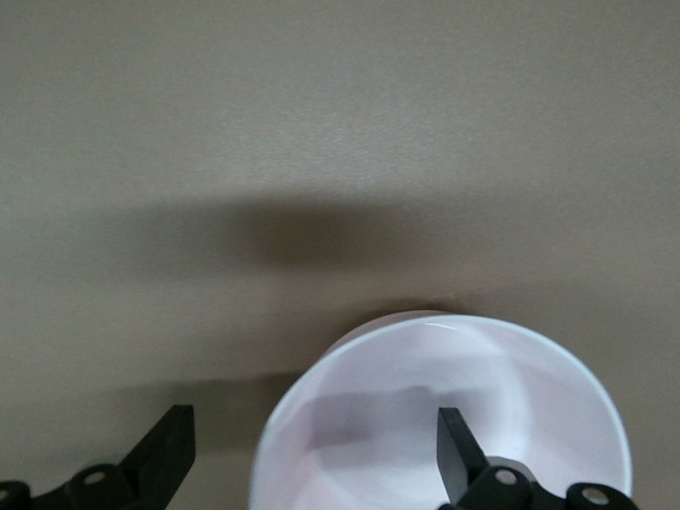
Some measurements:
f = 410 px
does the gripper need to shift right to line up with the pink bowl at pixel <531, 383>
Return a boolean.
Answer:
True
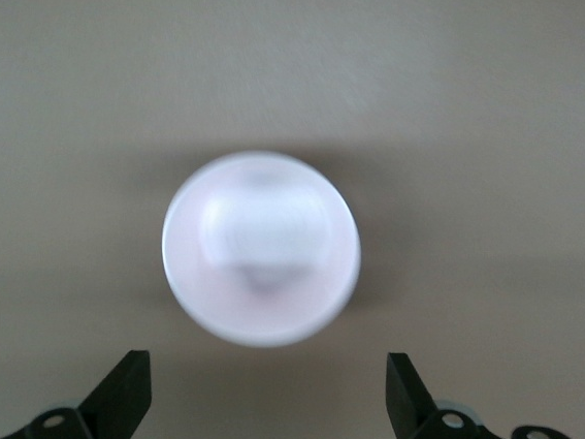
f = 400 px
does the gripper need to shift right to line up with the pink bowl at pixel <261, 248>
Return a boolean.
Answer:
False
